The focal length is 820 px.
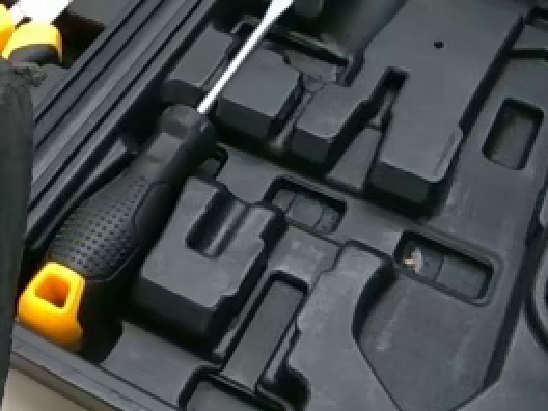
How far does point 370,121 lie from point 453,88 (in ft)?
0.099

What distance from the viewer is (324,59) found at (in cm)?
30.2

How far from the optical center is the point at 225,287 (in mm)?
233

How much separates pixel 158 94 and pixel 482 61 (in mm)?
112

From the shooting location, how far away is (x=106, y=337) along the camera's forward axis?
0.763 feet

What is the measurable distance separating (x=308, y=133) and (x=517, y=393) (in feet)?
0.334

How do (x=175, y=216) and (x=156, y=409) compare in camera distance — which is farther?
(x=175, y=216)

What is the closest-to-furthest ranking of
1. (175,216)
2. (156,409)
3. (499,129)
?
(156,409), (175,216), (499,129)

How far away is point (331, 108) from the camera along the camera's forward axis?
0.271 meters

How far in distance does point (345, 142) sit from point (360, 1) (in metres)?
0.076

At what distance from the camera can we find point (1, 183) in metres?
0.082

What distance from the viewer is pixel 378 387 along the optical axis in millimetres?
217

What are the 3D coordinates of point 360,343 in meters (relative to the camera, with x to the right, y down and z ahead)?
(0.024, 0.038, 0.234)

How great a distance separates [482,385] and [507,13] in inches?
5.58

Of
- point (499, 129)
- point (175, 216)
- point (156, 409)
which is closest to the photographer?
point (156, 409)

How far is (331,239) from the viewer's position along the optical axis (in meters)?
0.256

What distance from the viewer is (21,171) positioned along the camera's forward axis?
90mm

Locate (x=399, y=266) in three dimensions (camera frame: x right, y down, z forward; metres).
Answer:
(0.038, 0.018, 0.252)

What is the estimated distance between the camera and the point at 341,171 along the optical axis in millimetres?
269

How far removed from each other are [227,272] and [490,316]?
7.8cm

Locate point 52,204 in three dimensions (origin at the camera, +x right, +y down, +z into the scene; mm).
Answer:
(-65, -1, 240)

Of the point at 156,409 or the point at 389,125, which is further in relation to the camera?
the point at 389,125

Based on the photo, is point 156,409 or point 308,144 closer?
point 156,409
